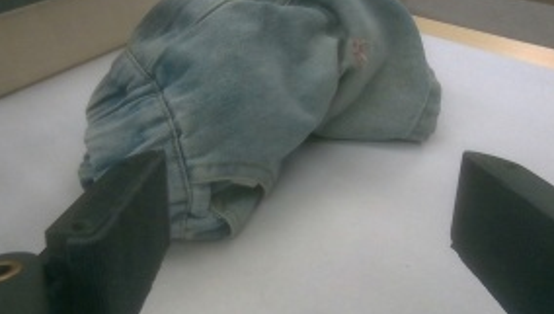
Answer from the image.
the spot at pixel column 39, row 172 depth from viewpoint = 30.6 centimeters.
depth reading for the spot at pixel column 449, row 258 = 23.6 centimeters.
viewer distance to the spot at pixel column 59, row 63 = 40.6 centimeters.
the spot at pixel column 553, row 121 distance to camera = 33.9 centimeters.
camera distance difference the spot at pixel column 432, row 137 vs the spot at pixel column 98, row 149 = 9.2 centimeters.
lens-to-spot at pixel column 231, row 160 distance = 24.2 centimeters.
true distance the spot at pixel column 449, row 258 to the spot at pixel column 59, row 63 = 38.0 centimeters.
